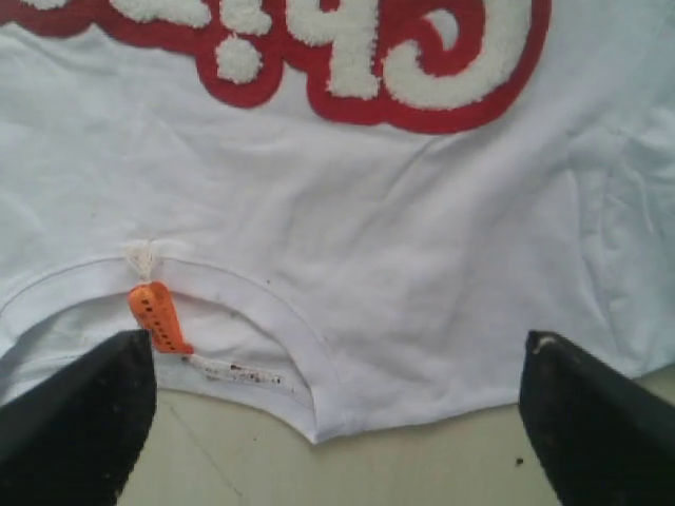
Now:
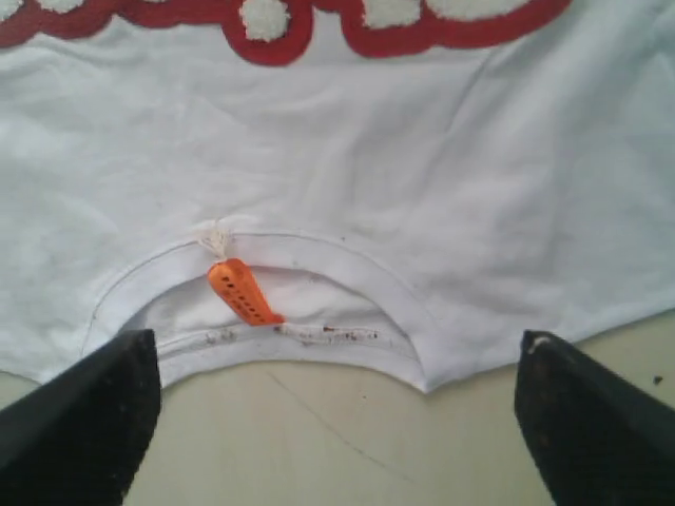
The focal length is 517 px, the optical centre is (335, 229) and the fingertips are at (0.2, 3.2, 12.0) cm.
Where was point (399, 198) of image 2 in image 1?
[327, 253]
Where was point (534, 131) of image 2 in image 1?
[455, 216]
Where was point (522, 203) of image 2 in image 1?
[433, 279]
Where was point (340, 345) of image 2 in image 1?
[243, 384]
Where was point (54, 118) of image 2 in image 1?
[8, 108]
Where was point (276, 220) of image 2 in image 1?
[208, 252]
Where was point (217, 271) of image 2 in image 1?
[139, 292]
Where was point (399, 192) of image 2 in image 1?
[328, 247]
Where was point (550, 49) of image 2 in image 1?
[481, 147]
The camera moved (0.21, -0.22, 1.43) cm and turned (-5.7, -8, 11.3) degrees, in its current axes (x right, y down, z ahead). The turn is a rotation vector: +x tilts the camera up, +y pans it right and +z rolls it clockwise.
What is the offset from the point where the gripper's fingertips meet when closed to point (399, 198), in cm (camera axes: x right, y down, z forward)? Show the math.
Match in image 1: (327, 253)
Lens distortion: small
With the camera's turn undone = (327, 253) rotated by (5.7, 8, -11.3) degrees = (399, 196)
Parallax in y = 196 − 198 = -2 px, too small to triangulate
Depth by eye ≈ 24.3 cm
Right of the camera = (x − centre x) × depth ÷ focal length = (399 − 335) × 24.3 ÷ 517 = 3.0 cm
Down from the camera = (y − centre y) × depth ÷ focal length = (198 − 229) × 24.3 ÷ 517 = -1.5 cm
From the fingertips = (right, down, depth) − fingertips = (3.0, -1.5, 24.3) − (0.2, 3.2, 12.0) = (2.8, -4.7, 12.3) cm
Between the fingers? no
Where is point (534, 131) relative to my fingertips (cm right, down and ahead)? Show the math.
Match in image 1: (455, 216)
Lens distortion: small
With the camera's turn undone = (455, 216) rotated by (5.7, 8, -11.3) degrees = (525, 131)
Parallax in x = 525 − 534 = -9 px, too small to triangulate
Depth by eye ≈ 22.6 cm
Right of the camera = (x − centre x) × depth ÷ focal length = (534 − 335) × 22.6 ÷ 517 = 8.7 cm
Down from the camera = (y − centre y) × depth ÷ focal length = (131 − 229) × 22.6 ÷ 517 = -4.3 cm
From the fingertips = (right, down, depth) − fingertips = (8.7, -4.3, 22.6) − (0.2, 3.2, 12.0) = (8.5, -7.5, 10.6) cm
Between the fingers? no
